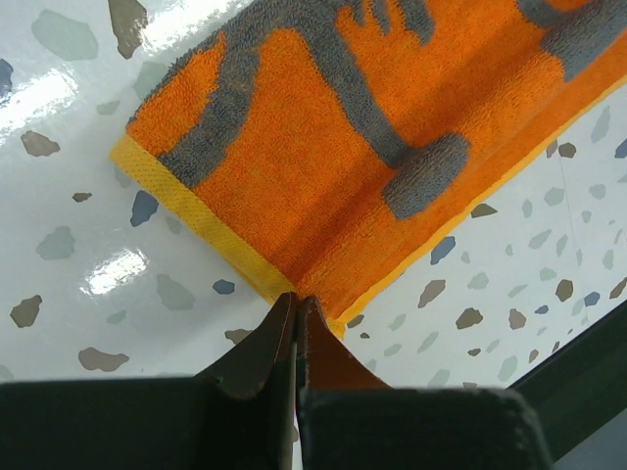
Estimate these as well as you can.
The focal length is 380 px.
[request] From the camera, how far is the spot at 356,137?
[reply] 6in
[request] Range to the spot at 197,338?
[reply] 7in
[request] Say how far the spot at 446,290 is from the spot at 176,310.
[reply] 6in
[request] Nearer to camera: the spot at 446,290, or the spot at 59,73?
[reply] the spot at 59,73
[request] How far from the camera would you say the spot at 583,283 is?
[reply] 10in
